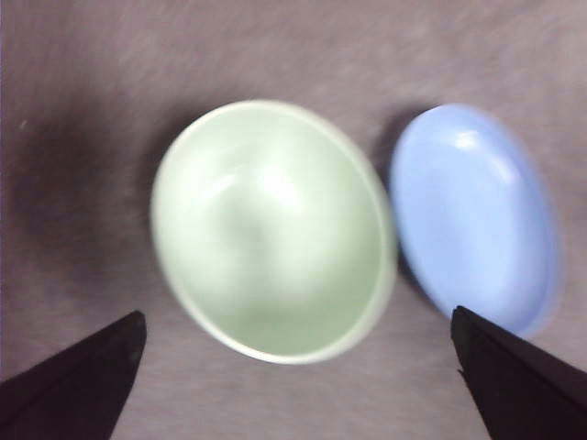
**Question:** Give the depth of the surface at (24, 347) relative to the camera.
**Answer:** 19.3 centimetres

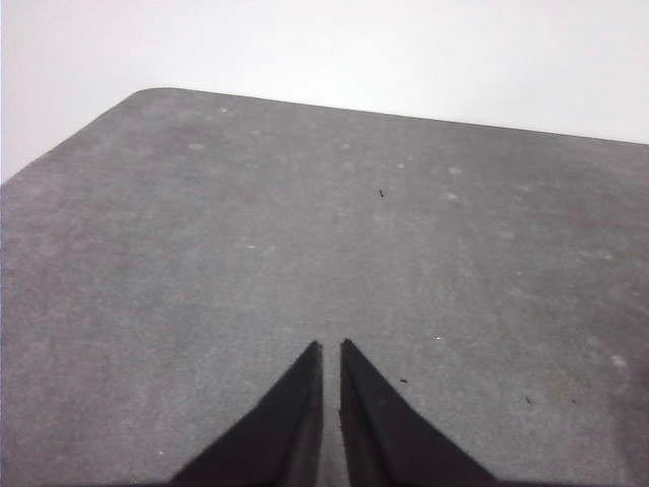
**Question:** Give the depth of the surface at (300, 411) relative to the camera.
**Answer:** 8.6 centimetres

